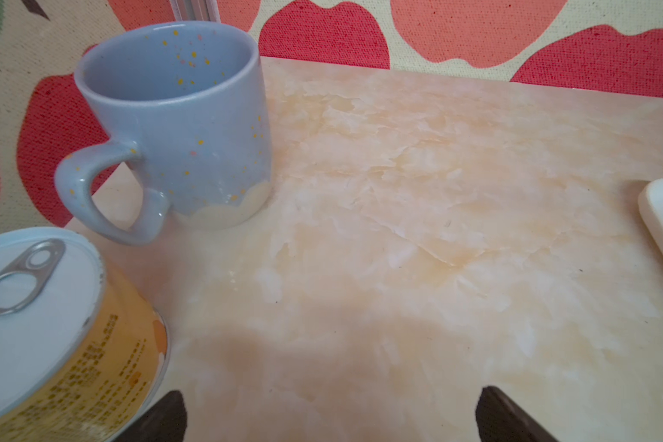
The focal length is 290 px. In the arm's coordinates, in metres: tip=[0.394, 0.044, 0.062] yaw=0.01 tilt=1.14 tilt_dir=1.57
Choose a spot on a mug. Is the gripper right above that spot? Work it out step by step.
Mug: pixel (170, 84)
Where the gripper would land: (324, 427)
Error right in the picture ≈ -0.103 m
Error up in the picture ≈ 0.175 m
Picture right, in the arm's axes = (cos(yaw), sin(yaw)) = (cos(0.01), sin(0.01)) = (1.000, 0.010)
Picture up, in the arm's axes = (-sin(yaw), cos(yaw)) = (-0.010, 1.000)
Move = error right × picture right + error up × picture up = -0.103 × (1.000, 0.010) + 0.175 × (-0.010, 1.000) = (-0.105, 0.174) m
Target = tip + move = (0.394, 0.044) + (-0.105, 0.174) = (0.289, 0.218) m
Length of the move = √((-0.105)² + 0.174²) = 0.203 m
Lined up (within 0.02 m)? 0.203 ≥ 0.02, so no
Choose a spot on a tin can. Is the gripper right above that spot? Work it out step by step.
Tin can: pixel (44, 354)
Where the gripper would land: (324, 427)
Error right in the picture ≈ -0.096 m
Error up in the picture ≈ 0.013 m
Picture right, in the arm's axes = (cos(yaw), sin(yaw)) = (cos(0.01), sin(0.01)) = (1.000, 0.010)
Picture up, in the arm's axes = (-sin(yaw), cos(yaw)) = (-0.010, 1.000)
Move = error right × picture right + error up × picture up = -0.096 × (1.000, 0.010) + 0.013 × (-0.010, 1.000) = (-0.096, 0.012) m
Target = tip + move = (0.394, 0.044) + (-0.096, 0.012) = (0.298, 0.056) m
Length of the move = √((-0.096)² + 0.012²) = 0.097 m
Lined up (within 0.02 m)? 0.097 ≥ 0.02, so no
